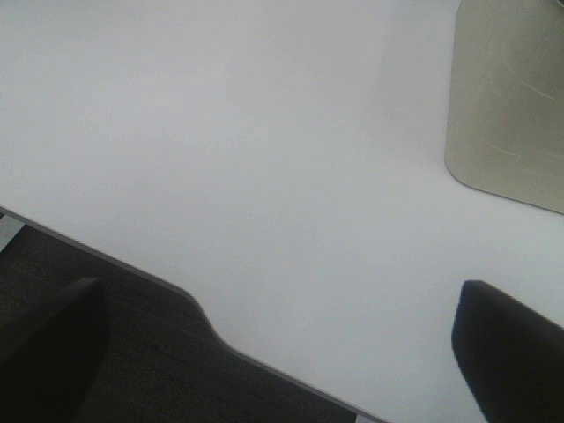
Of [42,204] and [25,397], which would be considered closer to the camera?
[25,397]

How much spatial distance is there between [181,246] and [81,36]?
0.280m

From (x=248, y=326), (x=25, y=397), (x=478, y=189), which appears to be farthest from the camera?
(x=478, y=189)

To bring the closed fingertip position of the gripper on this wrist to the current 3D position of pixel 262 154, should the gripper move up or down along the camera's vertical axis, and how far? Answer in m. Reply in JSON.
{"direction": "up", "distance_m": 0.071}

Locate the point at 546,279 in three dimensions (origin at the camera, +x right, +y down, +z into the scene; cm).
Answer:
(22.6, 7.1, 38.0)

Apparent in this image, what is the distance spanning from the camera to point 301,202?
1.297 ft

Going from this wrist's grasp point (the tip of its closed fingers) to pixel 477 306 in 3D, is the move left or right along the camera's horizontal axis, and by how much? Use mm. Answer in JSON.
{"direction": "right", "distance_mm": 48}

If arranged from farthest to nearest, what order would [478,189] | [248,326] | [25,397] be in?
1. [478,189]
2. [248,326]
3. [25,397]

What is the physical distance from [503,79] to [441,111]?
6.33 inches

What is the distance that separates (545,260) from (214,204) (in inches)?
11.60

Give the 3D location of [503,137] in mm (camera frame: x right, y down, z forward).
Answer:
(175, -47, 352)

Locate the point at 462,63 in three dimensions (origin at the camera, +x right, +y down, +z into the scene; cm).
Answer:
(17.9, -13.2, 44.3)

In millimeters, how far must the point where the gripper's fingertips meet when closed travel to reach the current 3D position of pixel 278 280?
233

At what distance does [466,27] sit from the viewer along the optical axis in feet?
1.525

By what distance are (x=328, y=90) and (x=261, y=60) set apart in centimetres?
8.3

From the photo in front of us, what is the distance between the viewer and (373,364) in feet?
1.061

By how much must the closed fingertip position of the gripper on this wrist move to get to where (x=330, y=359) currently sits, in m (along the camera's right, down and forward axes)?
(0.035, 0.087, 0.201)

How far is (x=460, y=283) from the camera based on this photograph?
0.369m

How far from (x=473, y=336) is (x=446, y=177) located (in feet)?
1.118

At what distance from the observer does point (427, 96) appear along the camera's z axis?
0.489 metres

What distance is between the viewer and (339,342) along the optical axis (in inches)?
12.96

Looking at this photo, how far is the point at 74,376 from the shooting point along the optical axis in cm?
10.3

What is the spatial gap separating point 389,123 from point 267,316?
24.4cm

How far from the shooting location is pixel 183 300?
36.0 cm

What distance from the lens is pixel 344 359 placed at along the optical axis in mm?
323

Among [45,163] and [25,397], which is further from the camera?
[45,163]
